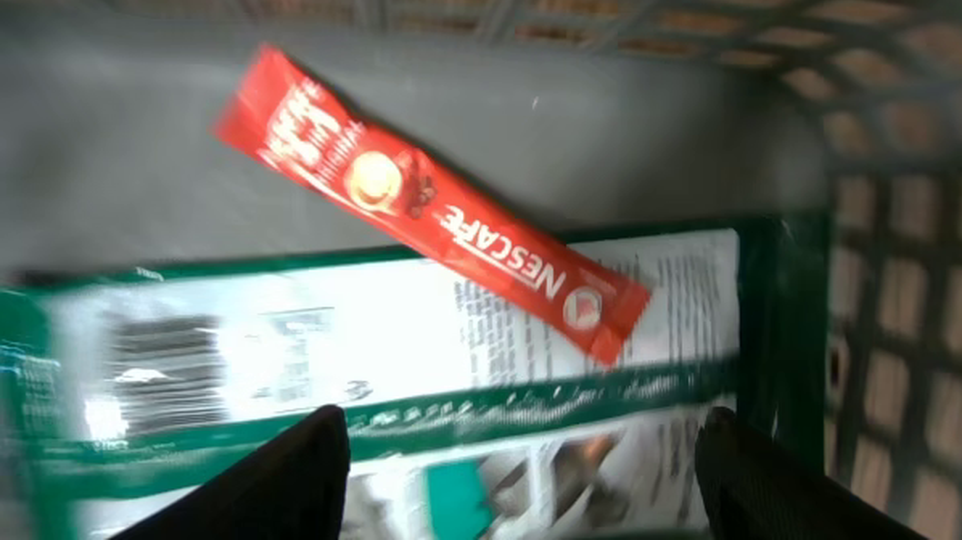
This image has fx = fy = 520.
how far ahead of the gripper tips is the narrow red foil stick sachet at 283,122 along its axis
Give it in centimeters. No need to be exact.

10 cm

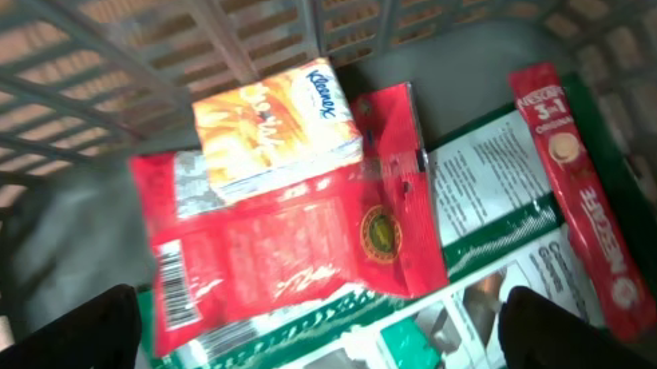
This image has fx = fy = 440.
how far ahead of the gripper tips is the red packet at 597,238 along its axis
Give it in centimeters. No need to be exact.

13 cm

